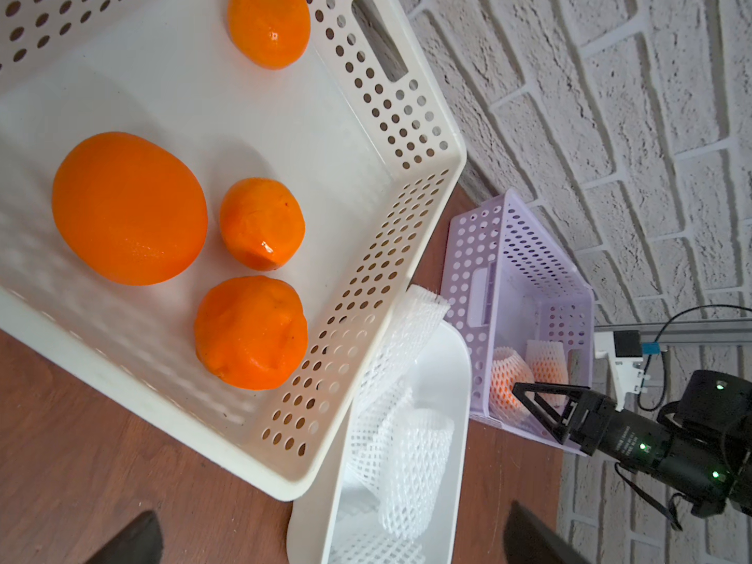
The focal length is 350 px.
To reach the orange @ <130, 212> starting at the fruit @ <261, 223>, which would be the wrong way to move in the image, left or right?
Right
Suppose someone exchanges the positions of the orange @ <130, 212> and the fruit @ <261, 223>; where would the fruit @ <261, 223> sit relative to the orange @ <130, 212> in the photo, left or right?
Left
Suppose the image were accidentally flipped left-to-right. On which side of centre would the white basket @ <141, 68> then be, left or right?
Right
